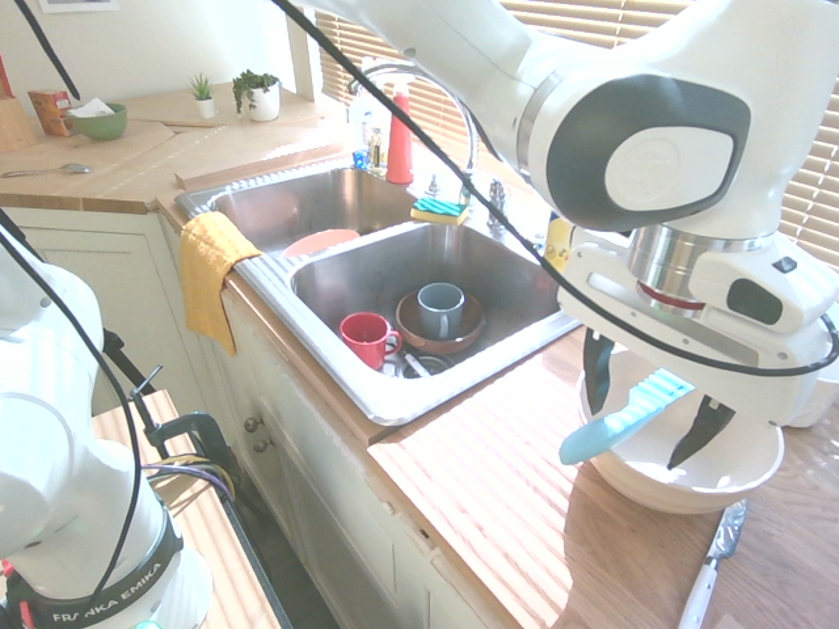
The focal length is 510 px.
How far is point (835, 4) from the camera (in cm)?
25.5
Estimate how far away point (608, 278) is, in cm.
41.5
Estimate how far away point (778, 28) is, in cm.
25.4
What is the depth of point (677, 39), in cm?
26.0
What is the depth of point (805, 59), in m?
0.260
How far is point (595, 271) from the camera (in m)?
0.424
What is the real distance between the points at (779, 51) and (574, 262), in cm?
20.4
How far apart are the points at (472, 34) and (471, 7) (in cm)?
1.5
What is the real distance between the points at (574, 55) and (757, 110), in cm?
10.0
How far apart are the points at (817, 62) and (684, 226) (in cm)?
10.2
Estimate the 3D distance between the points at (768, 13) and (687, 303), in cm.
17.4
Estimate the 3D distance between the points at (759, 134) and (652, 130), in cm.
7.5
